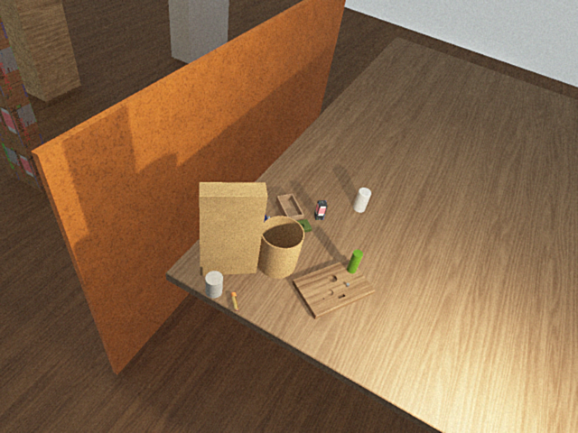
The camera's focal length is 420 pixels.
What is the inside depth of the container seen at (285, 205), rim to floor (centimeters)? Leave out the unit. 2.2
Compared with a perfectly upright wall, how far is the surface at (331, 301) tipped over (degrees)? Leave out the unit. 90
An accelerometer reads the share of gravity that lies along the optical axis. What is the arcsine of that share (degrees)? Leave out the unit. 46
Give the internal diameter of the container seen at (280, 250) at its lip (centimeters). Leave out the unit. 9.5
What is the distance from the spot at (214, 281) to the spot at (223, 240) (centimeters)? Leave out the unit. 9.3
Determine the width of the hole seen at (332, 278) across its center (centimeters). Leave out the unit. 2.2
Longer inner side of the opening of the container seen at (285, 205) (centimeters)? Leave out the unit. 7.8
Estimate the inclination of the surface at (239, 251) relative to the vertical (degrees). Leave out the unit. 0
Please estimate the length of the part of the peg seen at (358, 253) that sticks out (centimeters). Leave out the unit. 6.4
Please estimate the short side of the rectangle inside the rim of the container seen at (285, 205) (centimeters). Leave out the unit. 4.0
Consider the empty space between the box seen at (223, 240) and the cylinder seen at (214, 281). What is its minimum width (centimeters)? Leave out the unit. 2.5
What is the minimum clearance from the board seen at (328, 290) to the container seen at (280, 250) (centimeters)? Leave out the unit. 2.1
